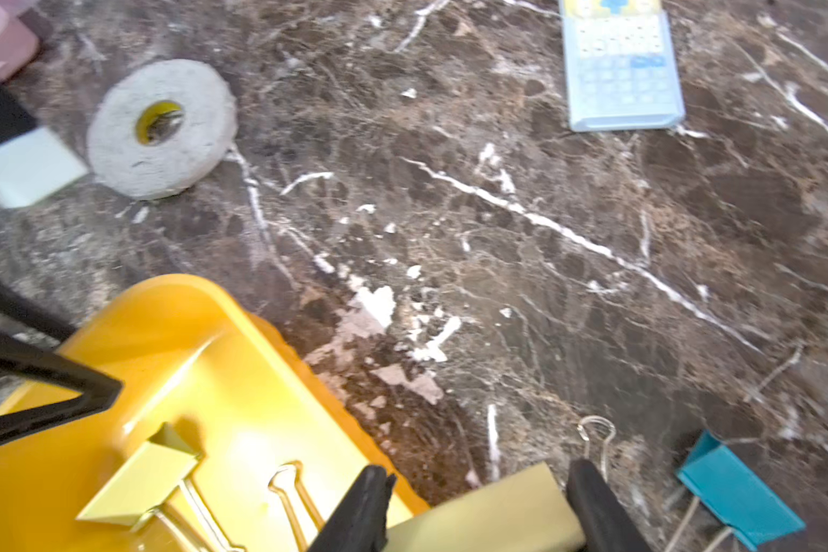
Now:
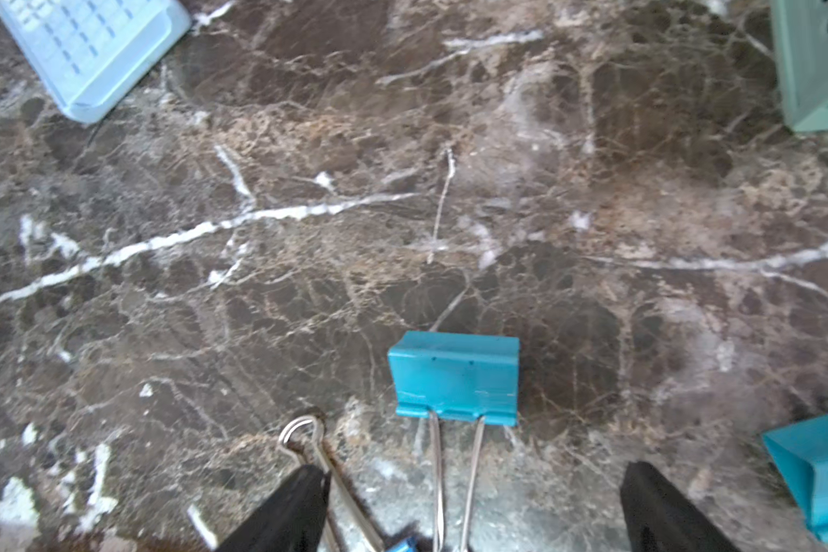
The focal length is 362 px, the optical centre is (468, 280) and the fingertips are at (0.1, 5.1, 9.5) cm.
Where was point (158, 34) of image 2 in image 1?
[656, 120]
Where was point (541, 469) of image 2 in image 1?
out of view
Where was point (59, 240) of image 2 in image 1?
[504, 177]
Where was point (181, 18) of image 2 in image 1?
[674, 121]
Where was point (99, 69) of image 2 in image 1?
[613, 113]
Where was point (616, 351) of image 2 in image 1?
out of view
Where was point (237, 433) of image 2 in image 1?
[550, 389]
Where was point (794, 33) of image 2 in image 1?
out of view
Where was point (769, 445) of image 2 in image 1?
out of view
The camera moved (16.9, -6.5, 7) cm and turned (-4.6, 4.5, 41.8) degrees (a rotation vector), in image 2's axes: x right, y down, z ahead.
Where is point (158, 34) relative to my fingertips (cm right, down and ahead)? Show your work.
Match in image 1: (656, 120)
Lens distortion: small
With the camera's turn undone = (656, 120) rotated by (4.6, -4.5, -41.8) degrees = (466, 12)
Disparity in x = 466 - 158 = 308 px
Pixels from centre = 466 - 468 = -2 px
Depth = (focal length × move right - pixels from centre × move ahead) / disparity = (362 × 16.9 - (-2) × 7) / 308 = (6117.8 - (-14)) / 308 = 6131.8 / 308 = 19.9 cm
Right of the camera ≈ -17.1 cm
Down from the camera ≈ -12.6 cm
Offset = (right, down, depth) - fingertips = (-17.1, -12.6, 19.9) - (0.1, 5.1, 9.5) = (-17.2, -17.7, 10.4) cm
Between the fingers? no
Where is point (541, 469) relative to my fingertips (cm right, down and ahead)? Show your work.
Match in image 1: out of view, so can't triangulate
Depth by eye ≈ 15.0 cm
Right of the camera ≈ 3.1 cm
Down from the camera ≈ 7.3 cm
Offset = (right, down, depth) - fingertips = (3.1, 7.3, 15.0) - (0.1, 5.1, 9.5) = (3.0, 2.2, 5.5) cm
Between the fingers? no
